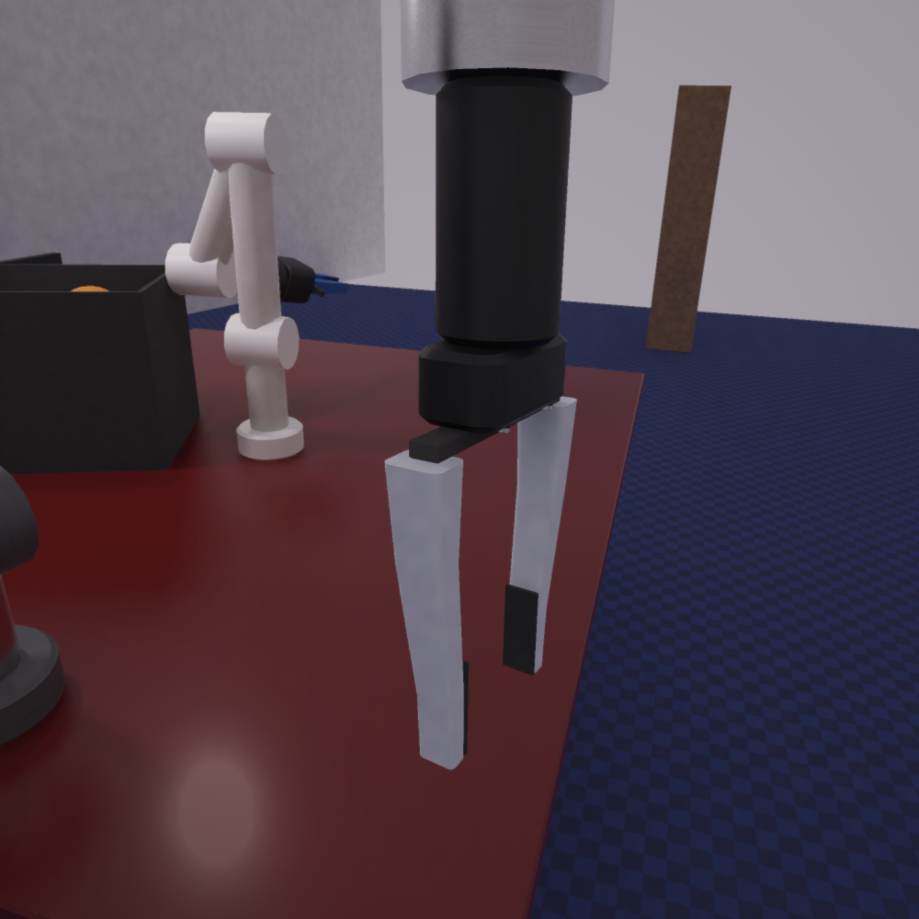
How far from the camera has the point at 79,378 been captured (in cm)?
85.4

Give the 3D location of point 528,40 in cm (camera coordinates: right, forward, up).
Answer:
(1.8, 19.4, 11.1)

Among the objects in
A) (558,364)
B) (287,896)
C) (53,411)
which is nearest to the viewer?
(558,364)

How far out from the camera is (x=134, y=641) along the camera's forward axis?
0.602 meters

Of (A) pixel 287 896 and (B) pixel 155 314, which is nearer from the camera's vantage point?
(A) pixel 287 896

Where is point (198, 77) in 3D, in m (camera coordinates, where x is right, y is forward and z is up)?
(-1.496, 4.183, 2.185)

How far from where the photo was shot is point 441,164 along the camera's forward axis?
22.4 centimetres

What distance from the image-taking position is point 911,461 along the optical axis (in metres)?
2.602

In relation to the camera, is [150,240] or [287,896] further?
[150,240]

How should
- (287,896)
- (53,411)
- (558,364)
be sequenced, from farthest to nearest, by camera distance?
(53,411)
(287,896)
(558,364)

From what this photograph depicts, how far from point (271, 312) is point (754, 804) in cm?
109.9

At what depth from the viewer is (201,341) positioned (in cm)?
148.7

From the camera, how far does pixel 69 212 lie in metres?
3.737

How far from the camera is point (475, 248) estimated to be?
0.223 metres

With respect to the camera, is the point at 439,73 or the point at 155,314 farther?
the point at 155,314

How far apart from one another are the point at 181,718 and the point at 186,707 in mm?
11

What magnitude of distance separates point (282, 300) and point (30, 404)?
35.2 centimetres

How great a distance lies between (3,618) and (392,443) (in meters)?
0.570

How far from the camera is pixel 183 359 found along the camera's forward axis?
1.004 metres

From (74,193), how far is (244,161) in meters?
3.546

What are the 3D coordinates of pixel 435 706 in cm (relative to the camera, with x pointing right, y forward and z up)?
(-0.9, 25.8, -8.7)

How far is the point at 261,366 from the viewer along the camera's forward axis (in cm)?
90.9

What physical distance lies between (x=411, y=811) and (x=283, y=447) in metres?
0.574
